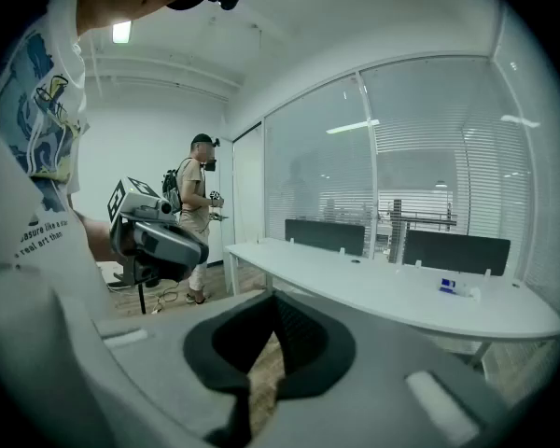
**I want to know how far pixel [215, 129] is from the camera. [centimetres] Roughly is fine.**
around 227 centimeters

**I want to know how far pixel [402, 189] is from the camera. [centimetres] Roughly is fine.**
around 78 centimeters

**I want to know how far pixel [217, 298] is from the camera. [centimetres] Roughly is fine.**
around 159 centimeters

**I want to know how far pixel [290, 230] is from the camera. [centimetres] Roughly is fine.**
around 146 centimeters

